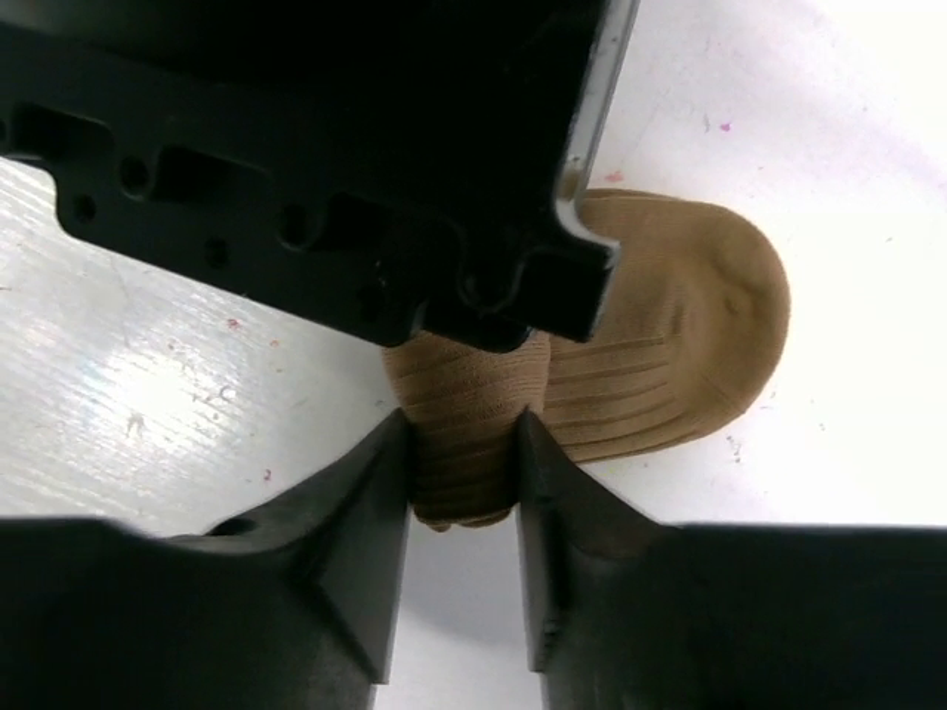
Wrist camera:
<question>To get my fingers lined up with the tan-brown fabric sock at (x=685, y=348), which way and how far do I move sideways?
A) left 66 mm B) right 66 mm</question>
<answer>B) right 66 mm</answer>
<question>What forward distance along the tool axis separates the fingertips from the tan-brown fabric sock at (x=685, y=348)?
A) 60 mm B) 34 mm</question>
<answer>B) 34 mm</answer>
